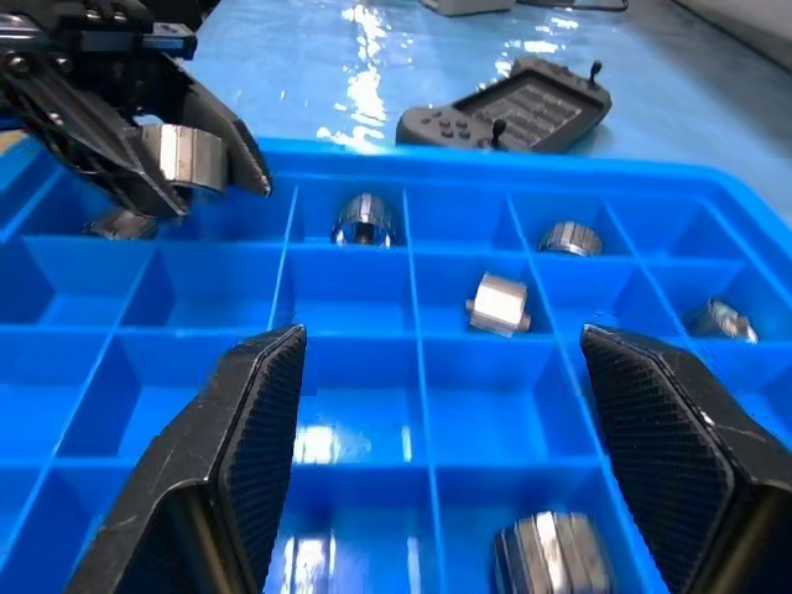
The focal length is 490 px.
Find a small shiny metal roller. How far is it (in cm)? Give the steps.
Pixel: (567, 238)
Edge pixels: (545, 234), (601, 241)
Span in pixels = sqrt((601 - 545)**2 + (241 - 234)**2) = 56 px
True span ~ 2.4 cm
Depth = focal length * true span / span in pixels = 490 * 2.4 / 56 = 21.0 cm
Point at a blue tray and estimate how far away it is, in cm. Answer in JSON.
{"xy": [413, 407], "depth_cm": 17.3}
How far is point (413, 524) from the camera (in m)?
0.15
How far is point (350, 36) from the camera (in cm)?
48.8
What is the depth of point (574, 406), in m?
0.16
